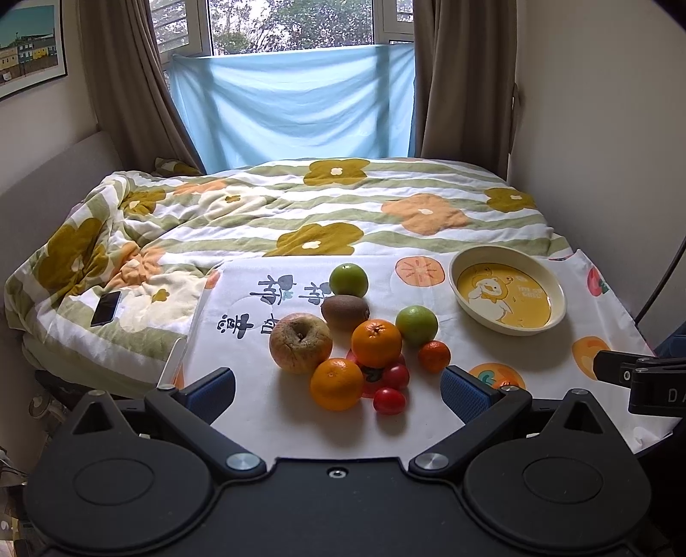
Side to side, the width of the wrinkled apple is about 2.8 in.
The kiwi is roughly 2.5 in across.
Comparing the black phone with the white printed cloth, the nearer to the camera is the white printed cloth.
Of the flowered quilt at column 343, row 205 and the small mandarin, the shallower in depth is the small mandarin.
